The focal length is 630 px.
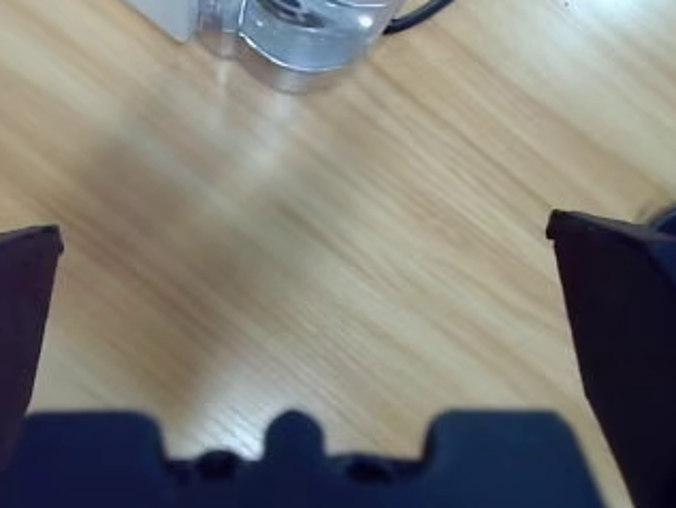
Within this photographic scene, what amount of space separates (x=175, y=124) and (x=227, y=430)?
13.6cm

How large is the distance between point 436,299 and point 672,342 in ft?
0.692

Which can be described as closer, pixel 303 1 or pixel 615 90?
pixel 303 1

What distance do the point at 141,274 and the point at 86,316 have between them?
2.9 cm

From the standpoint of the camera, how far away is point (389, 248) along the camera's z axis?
29.5 centimetres

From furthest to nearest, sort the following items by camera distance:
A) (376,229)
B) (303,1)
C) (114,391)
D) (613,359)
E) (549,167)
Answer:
(549,167), (376,229), (114,391), (303,1), (613,359)

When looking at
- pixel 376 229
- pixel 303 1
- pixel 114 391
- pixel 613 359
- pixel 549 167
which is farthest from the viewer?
pixel 549 167

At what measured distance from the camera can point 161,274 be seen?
0.268m

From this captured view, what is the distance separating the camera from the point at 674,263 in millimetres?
90

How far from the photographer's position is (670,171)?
33.5 centimetres

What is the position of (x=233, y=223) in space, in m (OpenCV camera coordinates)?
(-0.046, -0.014, 0.279)

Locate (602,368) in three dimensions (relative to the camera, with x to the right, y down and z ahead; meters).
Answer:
(0.042, 0.018, 0.104)

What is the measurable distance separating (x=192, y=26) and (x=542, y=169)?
0.178m

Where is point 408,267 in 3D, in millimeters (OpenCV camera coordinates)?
(32, 6, 296)

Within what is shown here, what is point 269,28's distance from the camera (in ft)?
0.804

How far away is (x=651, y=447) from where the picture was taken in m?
0.089

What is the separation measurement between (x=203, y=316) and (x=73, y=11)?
147 millimetres

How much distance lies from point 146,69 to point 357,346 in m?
0.156

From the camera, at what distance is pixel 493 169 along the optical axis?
312mm

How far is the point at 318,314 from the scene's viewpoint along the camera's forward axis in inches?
11.14

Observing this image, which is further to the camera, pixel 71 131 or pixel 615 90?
pixel 615 90

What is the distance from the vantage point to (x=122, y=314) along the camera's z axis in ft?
0.861

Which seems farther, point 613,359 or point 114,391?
point 114,391
